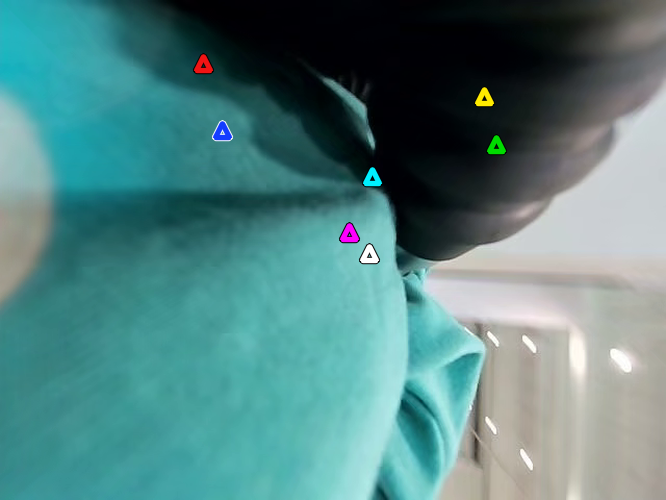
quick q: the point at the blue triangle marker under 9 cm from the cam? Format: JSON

{"estimate": true}

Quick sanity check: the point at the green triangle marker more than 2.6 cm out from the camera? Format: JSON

{"estimate": true}

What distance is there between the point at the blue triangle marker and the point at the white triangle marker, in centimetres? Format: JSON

{"estimate_cm": 3.7}

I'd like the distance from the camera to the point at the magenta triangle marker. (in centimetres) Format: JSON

{"estimate_cm": 6.5}

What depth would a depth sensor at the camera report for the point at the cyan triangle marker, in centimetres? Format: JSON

{"estimate_cm": 7.4}

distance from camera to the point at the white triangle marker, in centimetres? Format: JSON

{"estimate_cm": 6.8}

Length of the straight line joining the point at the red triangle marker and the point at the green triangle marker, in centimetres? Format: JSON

{"estimate_cm": 5.8}

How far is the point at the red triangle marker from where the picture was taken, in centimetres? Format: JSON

{"estimate_cm": 6.3}

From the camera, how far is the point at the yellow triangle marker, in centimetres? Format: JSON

{"estimate_cm": 5.5}

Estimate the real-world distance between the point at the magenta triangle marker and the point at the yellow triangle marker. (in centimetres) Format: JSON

{"estimate_cm": 3.3}

